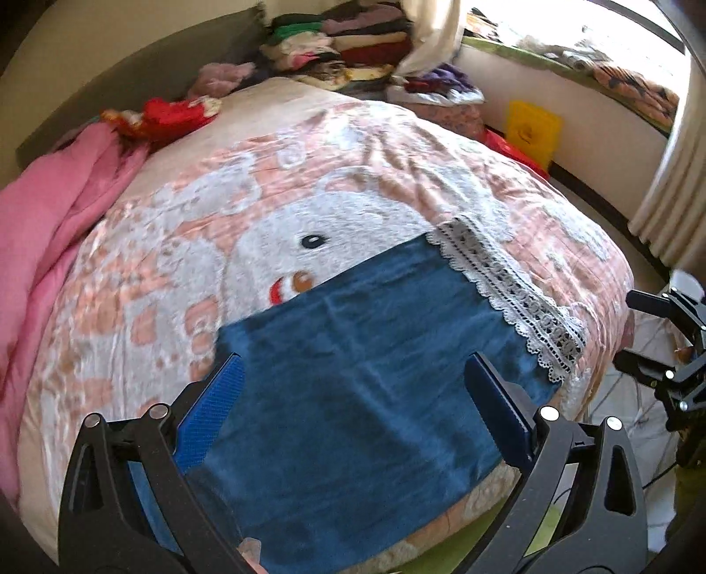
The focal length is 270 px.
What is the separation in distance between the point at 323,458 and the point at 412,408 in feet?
0.264

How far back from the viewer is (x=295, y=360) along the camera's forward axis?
0.220 m

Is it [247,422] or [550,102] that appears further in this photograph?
[550,102]

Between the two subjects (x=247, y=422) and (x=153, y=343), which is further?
(x=153, y=343)

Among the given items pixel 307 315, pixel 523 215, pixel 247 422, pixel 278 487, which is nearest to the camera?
pixel 278 487

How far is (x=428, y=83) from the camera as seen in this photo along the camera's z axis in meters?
1.152

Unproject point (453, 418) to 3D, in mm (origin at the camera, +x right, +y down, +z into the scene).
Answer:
(81, 109, 188)

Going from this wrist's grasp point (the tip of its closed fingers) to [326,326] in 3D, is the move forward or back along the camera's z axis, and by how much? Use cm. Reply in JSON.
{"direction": "forward", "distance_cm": 10.5}

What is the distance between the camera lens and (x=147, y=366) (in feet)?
0.753

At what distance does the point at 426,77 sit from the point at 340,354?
1580 mm

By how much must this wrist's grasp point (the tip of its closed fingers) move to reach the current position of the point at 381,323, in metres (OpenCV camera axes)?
(0.026, 0.002, 0.105)

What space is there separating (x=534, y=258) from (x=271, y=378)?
0.317 m

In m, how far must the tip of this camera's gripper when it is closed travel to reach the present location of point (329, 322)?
0.109

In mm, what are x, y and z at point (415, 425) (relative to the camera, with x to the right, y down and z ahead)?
(49, 112, 187)

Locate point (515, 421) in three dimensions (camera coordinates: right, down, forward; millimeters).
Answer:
(50, 43, 64)

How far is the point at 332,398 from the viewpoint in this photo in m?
0.203

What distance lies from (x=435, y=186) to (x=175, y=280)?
37.6 cm

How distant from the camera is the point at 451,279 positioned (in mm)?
253

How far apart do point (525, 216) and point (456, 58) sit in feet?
5.323

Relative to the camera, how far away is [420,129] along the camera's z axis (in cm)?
49.9

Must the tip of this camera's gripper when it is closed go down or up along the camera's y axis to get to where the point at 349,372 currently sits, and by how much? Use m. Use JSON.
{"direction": "down", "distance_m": 0.039}

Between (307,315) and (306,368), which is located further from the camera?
(307,315)

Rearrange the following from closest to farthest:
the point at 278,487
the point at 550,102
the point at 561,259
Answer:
the point at 278,487 → the point at 561,259 → the point at 550,102

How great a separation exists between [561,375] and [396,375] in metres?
0.161

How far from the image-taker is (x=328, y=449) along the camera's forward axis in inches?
7.10

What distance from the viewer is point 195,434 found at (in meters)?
0.064

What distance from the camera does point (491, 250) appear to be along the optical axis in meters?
0.260
